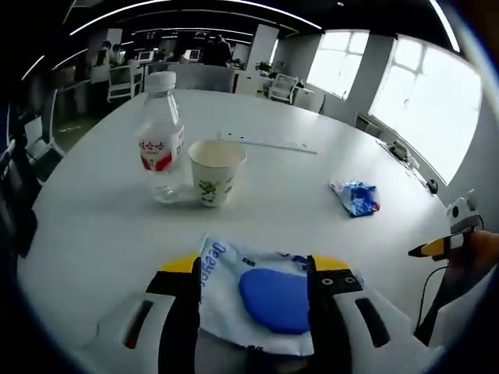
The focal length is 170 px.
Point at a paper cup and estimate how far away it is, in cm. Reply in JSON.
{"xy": [216, 173], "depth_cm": 18.4}
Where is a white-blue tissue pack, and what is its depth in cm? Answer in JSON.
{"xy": [261, 296], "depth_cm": 13.2}
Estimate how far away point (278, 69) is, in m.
4.734
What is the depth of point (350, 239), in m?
0.247
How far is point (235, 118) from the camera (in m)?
0.525
